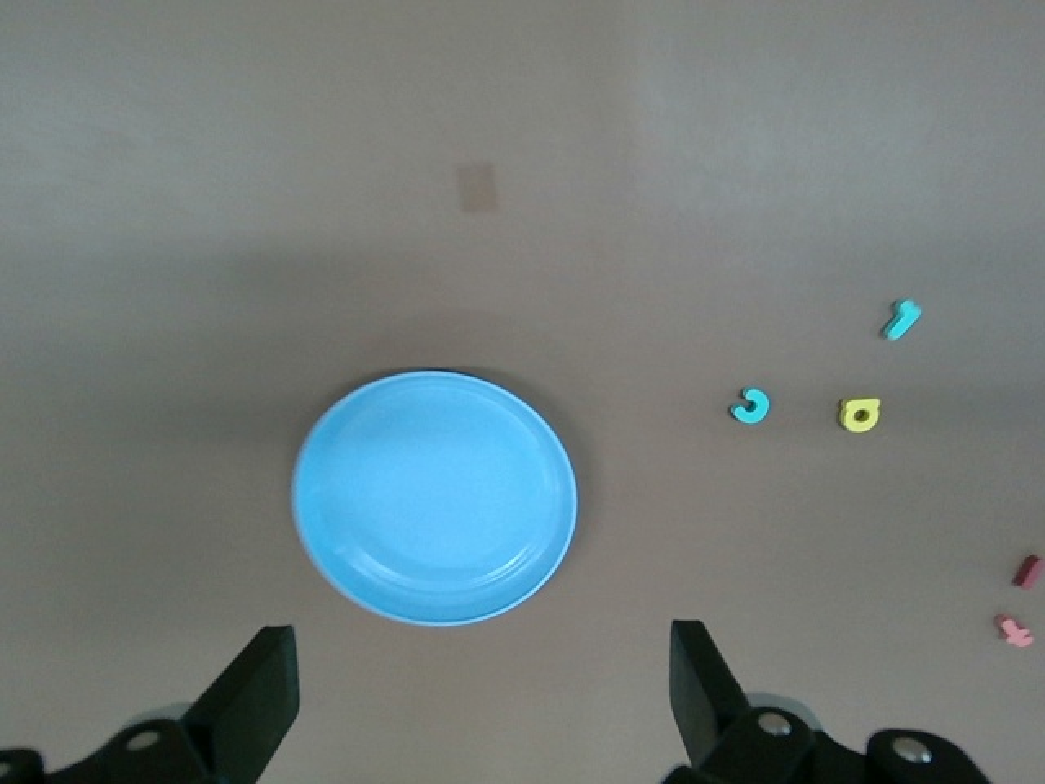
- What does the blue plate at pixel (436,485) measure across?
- About 19.7 cm.
